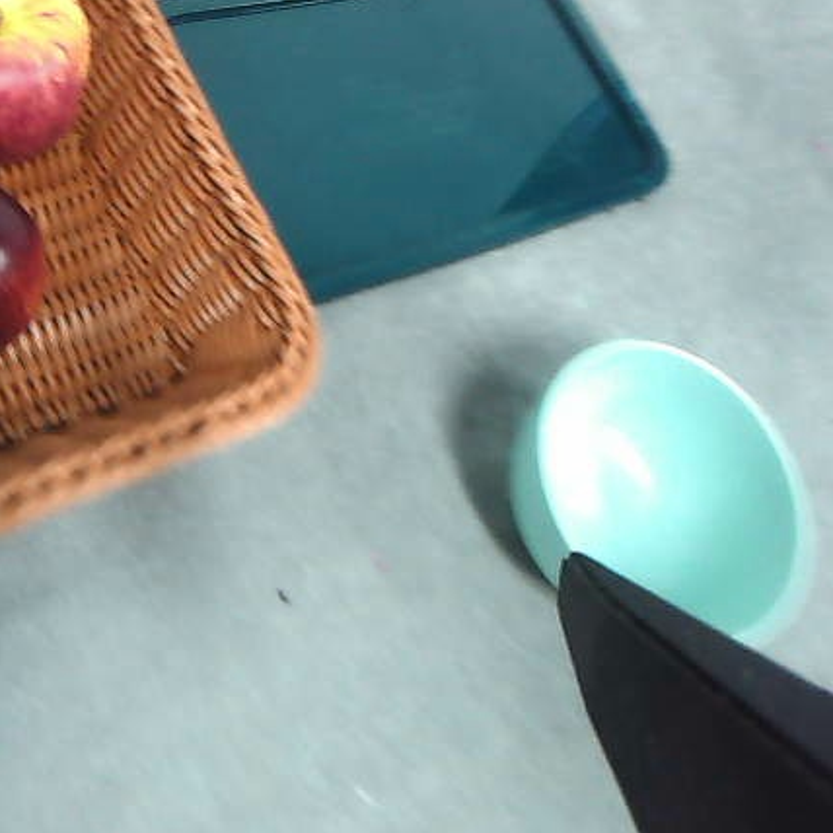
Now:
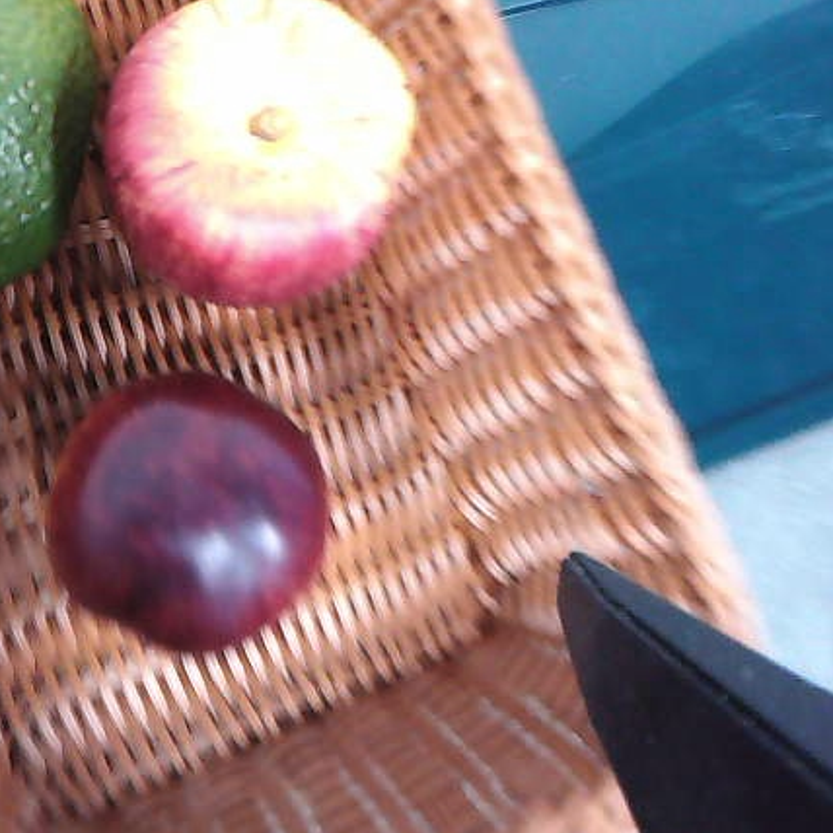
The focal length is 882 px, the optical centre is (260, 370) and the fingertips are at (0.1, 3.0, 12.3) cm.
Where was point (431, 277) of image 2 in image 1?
[124, 151]
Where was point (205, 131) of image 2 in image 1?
out of view
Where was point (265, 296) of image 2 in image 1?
out of view
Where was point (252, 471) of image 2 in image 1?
out of view
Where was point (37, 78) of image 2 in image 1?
out of view
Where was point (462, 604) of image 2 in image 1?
[161, 368]
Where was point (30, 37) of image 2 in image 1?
out of view
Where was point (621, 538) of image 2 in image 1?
[242, 284]
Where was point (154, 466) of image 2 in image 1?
out of view
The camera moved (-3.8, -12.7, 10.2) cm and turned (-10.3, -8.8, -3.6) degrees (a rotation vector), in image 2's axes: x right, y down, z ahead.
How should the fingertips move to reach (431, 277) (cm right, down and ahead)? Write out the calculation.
In image 1: (124, 151)
Lens distortion: small
Corrected for the turn = (124, 151) rotated by (10.3, 8.8, 3.6) degrees = (276, -28)
Shift in y = -28 − 277 = -305 px
Pixels from centre = -28 − 370 = -398 px
Depth = (focal length × move down − pixels from centre × move ahead) / shift = (882 × (-12.7) − (-398) × 10.2) / (-305) = (-11201.4 − (-4059.6)) / (-305) = -7141.8 / (-305) = 23.4 cm
Right of the camera = (x − centre x) × depth / focal length = (431 − 260) × 23.4 / 882 = 4.5 cm
Down from the camera = (y − centre y) × depth / focal length = (277 − 370) × 23.4 / 882 = -2.5 cm
Offset = (right, down, depth) − fingertips = (4.5, -2.5, 23.4) − (0.1, 3.0, 12.3) = (4.4, -5.5, 11.1) cm
Between the fingers? no
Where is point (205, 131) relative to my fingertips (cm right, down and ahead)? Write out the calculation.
In image 1: out of view, so can't triangulate
Depth ≈ 18.2 cm
Right of the camera = (x − centre x) × depth / focal length = (205 − 260) × 18.2 / 882 = -1.1 cm
Down from the camera = (y − centre y) × depth / focal length = (131 − 370) × 18.2 / 882 = -4.9 cm
Offset = (right, down, depth) − fingertips = (-1.1, -4.9, 18.2) − (0.1, 3.0, 12.3) = (-1.2, -7.9, 5.9) cm
Between the fingers? no
